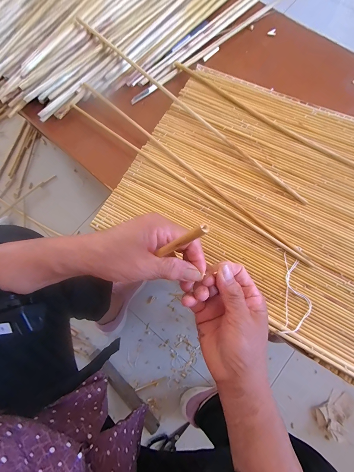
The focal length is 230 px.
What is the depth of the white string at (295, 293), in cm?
34.8
